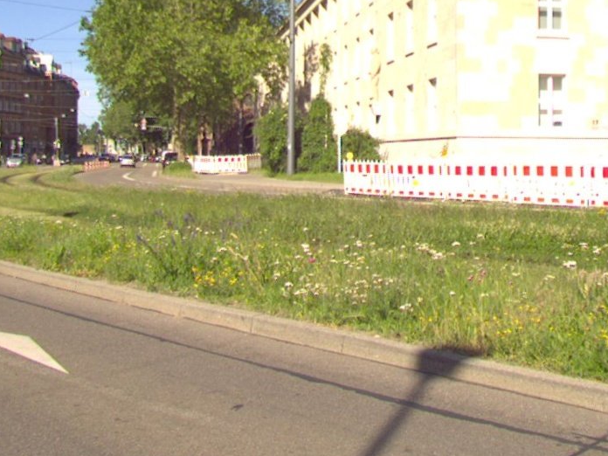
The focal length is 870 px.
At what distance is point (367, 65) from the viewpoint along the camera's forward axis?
4525cm

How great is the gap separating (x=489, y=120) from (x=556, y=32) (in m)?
4.23

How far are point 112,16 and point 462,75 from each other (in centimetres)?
2660

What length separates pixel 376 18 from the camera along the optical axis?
137ft

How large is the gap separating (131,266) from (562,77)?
2504 centimetres

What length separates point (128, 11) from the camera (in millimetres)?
50235

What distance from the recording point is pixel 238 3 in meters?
53.2

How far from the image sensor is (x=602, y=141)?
31337 mm

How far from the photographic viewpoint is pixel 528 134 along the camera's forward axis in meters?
30.8

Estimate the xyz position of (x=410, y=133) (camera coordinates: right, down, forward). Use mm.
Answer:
(4641, -3960, 37170)

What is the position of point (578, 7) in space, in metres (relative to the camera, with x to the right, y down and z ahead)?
(10.16, -7.86, 30.90)

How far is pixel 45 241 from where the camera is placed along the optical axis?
12381mm

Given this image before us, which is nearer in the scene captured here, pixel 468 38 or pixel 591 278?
pixel 591 278

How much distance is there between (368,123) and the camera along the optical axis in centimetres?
4543

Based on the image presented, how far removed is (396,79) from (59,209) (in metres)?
21.2

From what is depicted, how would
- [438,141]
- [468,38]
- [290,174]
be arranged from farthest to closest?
[290,174] > [438,141] > [468,38]

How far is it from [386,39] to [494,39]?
10229mm

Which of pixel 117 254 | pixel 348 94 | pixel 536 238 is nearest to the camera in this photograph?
pixel 117 254

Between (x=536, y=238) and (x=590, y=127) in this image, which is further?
(x=590, y=127)

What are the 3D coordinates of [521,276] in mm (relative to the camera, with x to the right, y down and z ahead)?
(2281, 486, 9063)

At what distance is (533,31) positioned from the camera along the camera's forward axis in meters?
30.7

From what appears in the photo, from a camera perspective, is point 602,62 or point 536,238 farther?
point 602,62

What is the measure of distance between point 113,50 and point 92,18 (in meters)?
10.8
